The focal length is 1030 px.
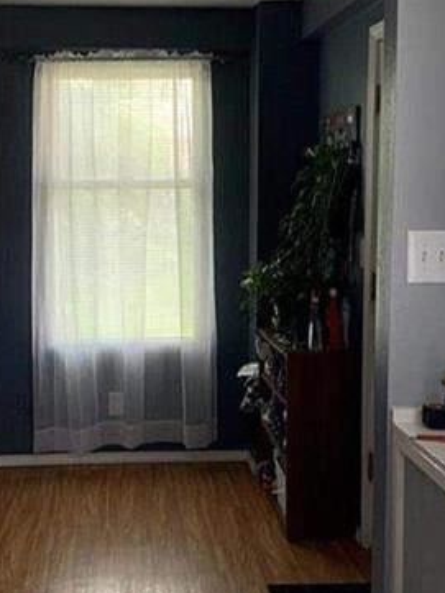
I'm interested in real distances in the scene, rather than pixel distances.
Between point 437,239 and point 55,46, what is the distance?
322 centimetres

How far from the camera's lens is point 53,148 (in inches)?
209

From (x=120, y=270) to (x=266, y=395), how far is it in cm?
107

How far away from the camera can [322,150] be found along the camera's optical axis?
4416mm

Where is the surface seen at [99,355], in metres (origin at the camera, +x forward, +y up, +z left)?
(5.44, -0.31, 0.66)

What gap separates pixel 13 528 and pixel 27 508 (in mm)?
279

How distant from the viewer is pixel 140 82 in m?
5.32

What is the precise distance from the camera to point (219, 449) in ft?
18.4

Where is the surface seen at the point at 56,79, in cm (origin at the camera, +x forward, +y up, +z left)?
(528, 113, 86)

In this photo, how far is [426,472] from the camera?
2399mm

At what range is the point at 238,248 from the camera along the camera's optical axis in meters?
5.53

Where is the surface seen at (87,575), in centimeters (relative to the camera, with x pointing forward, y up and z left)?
(396, -108, 52)

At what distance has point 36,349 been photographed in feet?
17.7

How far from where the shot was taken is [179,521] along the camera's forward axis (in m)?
4.61

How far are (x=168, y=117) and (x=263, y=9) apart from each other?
2.43ft

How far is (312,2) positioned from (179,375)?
204 centimetres

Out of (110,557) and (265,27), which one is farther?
(265,27)

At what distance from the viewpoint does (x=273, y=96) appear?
5119 millimetres

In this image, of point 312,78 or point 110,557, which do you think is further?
point 312,78

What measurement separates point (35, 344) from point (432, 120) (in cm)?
328
